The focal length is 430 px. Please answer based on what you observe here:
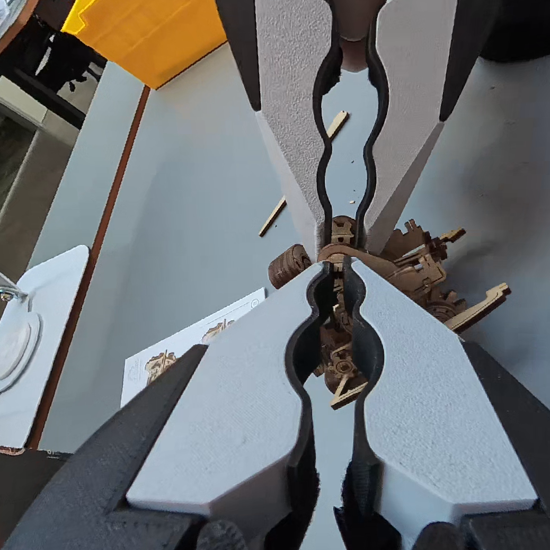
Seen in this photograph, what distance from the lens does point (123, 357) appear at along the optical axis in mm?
356

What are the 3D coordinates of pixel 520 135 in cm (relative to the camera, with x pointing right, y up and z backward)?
(12.5, 6.9, -20.1)

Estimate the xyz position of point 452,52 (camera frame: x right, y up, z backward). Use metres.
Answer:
(0.059, 0.072, -0.136)

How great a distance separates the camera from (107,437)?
7.9 cm

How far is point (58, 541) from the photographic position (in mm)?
63

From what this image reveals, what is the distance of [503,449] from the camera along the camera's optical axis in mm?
65

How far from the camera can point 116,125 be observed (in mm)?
613

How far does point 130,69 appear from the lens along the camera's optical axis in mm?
546

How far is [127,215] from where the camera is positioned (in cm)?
46.7

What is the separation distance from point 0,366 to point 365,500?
1.633 ft

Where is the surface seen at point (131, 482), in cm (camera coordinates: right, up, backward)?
(-2.2, -3.3, -7.0)

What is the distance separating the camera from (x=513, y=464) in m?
0.062

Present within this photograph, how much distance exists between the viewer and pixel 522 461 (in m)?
0.062
